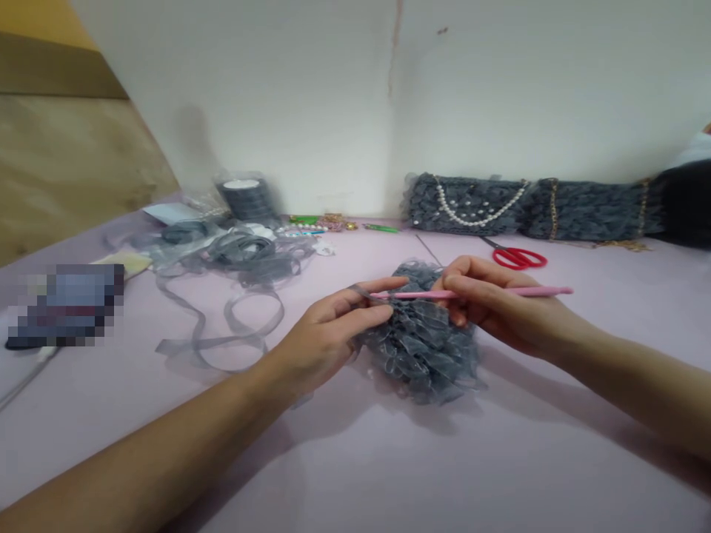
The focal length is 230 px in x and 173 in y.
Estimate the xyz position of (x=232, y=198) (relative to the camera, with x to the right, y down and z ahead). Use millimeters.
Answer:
(-244, -180, 456)

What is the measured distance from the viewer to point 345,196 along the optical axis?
515 mm

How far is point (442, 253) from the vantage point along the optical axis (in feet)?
1.46

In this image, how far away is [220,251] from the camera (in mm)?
389

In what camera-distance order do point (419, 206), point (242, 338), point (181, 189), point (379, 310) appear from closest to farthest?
point (379, 310) → point (242, 338) → point (419, 206) → point (181, 189)

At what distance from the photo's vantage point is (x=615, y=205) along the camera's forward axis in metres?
0.45

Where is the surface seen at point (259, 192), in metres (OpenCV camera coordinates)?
(-0.195, -0.198, 0.467)

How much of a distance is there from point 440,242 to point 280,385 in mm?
439

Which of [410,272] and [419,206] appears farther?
[419,206]

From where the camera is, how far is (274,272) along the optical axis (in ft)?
1.23

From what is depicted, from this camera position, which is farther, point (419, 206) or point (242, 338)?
point (419, 206)

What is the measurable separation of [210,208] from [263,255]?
0.914ft

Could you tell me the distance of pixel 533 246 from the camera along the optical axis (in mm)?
466

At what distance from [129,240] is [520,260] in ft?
2.43

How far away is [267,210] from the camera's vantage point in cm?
50.7

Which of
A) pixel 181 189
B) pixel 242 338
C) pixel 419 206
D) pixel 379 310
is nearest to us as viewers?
pixel 379 310

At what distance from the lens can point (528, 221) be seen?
0.48 metres

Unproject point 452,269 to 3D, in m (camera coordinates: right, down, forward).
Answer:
(0.084, 0.003, 0.202)

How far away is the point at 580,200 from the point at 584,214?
3.6 cm

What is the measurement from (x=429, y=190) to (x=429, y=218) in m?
0.07

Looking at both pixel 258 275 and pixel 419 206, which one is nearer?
pixel 258 275

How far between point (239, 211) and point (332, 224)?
0.653 ft

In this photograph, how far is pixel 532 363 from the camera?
0.813 feet
